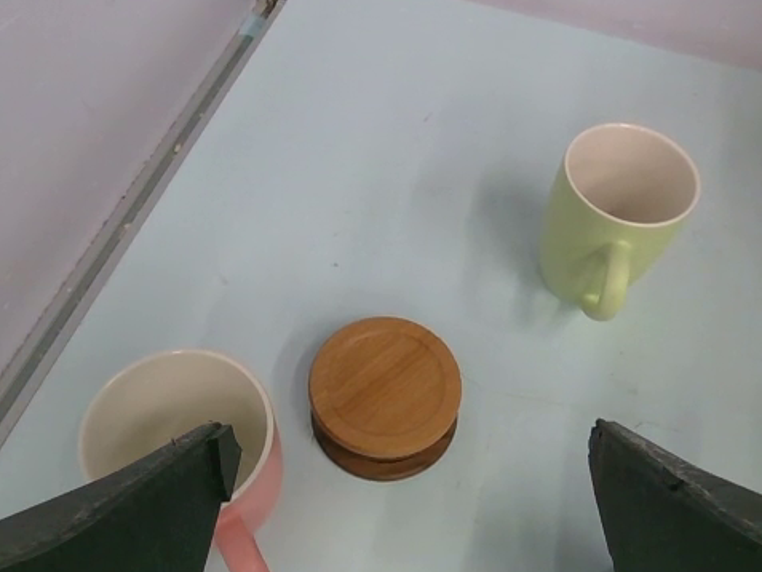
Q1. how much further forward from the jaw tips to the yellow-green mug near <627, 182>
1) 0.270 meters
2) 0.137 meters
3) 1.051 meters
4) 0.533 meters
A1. 1

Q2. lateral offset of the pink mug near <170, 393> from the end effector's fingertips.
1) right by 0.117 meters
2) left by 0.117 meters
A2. 2

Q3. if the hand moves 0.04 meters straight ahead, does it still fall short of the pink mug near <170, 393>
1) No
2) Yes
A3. 2

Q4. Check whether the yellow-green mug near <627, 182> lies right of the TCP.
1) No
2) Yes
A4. 2

